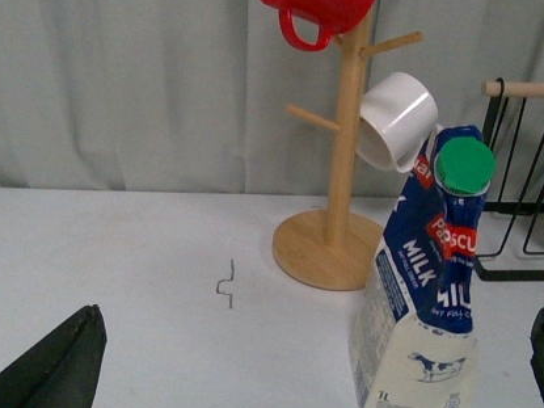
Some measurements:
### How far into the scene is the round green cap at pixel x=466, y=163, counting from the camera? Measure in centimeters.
28.0cm

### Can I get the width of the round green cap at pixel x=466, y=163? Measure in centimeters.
3.0cm

